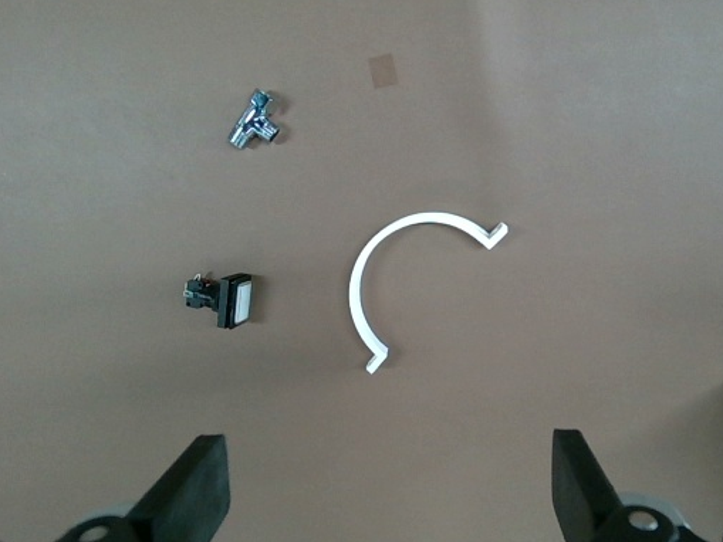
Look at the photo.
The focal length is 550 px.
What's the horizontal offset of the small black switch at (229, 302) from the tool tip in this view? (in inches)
7.2 inches to the left
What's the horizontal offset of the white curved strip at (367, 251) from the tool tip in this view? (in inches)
2.0 inches to the left
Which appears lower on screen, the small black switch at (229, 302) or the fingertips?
the fingertips
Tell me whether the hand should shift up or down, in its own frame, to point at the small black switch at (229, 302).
down
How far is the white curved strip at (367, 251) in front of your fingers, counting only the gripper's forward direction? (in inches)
15.1 inches
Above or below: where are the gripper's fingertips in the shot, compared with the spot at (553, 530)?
above
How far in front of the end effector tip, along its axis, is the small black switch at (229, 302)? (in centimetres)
36.5 centimetres
